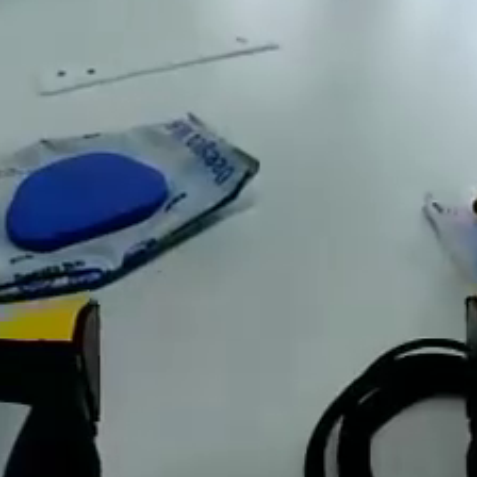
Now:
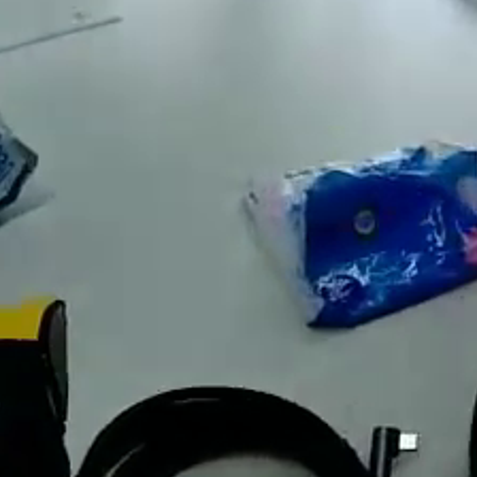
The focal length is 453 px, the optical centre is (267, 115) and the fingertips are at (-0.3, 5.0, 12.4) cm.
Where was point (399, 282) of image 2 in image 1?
out of view
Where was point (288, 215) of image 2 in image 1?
[473, 221]
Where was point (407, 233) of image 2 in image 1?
out of view
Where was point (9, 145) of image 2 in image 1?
[228, 152]
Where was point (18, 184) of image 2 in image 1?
[239, 186]
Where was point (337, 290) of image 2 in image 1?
out of view
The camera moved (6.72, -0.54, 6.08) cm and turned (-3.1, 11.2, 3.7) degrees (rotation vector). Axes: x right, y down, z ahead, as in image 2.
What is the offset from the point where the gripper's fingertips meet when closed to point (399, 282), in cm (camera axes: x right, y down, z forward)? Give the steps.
In image 1: out of view, so can't triangulate
Depth by eye ≈ 21.0 cm
Right of the camera ≈ 6.6 cm
Down from the camera ≈ 8.4 cm
Offset = (right, down, depth) − fingertips = (6.6, 8.4, 21.0) − (-0.3, 5.0, 12.4) = (6.9, 3.4, 8.6) cm
Would the fingertips close on that exact spot? no
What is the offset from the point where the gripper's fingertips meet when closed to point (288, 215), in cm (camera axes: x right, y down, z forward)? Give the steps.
In image 1: (473, 221)
Lens distortion: too large to triangulate
Depth by eye ≈ 21.3 cm
Right of the camera = (x − centre x) × depth ÷ focal length = (288 − 267) × 21.3 ÷ 453 = 1.0 cm
Down from the camera = (y − centre y) × depth ÷ focal length = (215 − 115) × 21.3 ÷ 453 = 4.7 cm
Offset = (right, down, depth) − fingertips = (1.0, 4.7, 21.3) − (-0.3, 5.0, 12.4) = (1.3, -0.3, 8.9) cm
Would the fingertips close on that exact spot? no
